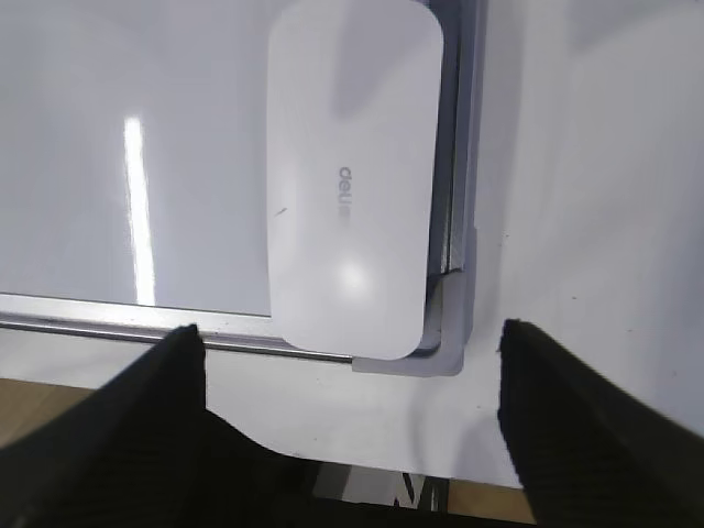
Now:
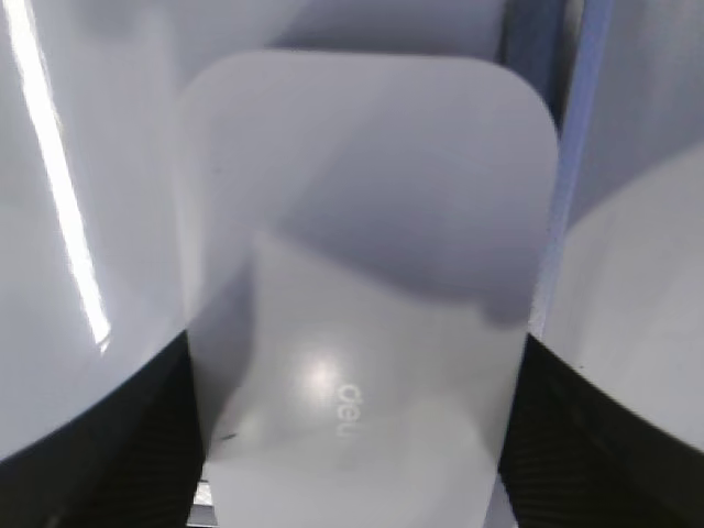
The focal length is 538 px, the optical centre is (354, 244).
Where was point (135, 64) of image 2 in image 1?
[253, 34]
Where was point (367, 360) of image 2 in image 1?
[356, 150]
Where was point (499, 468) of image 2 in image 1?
[430, 228]
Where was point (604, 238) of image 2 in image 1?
[511, 135]
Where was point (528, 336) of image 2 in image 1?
on the gripper
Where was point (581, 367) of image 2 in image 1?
[509, 234]
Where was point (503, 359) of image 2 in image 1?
[426, 149]
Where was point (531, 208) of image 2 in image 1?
[435, 63]
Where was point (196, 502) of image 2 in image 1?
[252, 333]
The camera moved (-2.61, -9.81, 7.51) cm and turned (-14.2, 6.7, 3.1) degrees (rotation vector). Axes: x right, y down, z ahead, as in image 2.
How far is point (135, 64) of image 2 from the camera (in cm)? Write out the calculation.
Same point in image 1: (253, 34)
Lens distortion: small
Without the rotation = (253, 34) rotated by (14.2, -6.7, -3.1) degrees = (148, -142)
Disparity in y = -142 - 64 = -206 px
Pixels from centre = -142 - 244 = -386 px
Depth = (focal length * move down - pixels from centre * move ahead) / disparity = (538 * (-9.81) - (-386) * 7.51) / (-206) = (-5277.78 - (-2898.86)) / (-206) = -2378.92 / (-206) = 11.5 cm
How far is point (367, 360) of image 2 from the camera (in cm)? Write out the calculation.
Same point in image 1: (356, 150)
Lens distortion: small
Without the rotation = (356, 150) rotated by (14.2, -6.7, -3.1) degrees = (281, 4)
Disparity in y = 4 - 360 = -356 px
Pixels from centre = 4 - 244 = -240 px
Depth = (focal length * move down - pixels from centre * move ahead) / disparity = (538 * (-9.81) - (-240) * 7.51) / (-356) = (-5277.78 - (-1802.4)) / (-356) = -3475.38 / (-356) = 9.8 cm
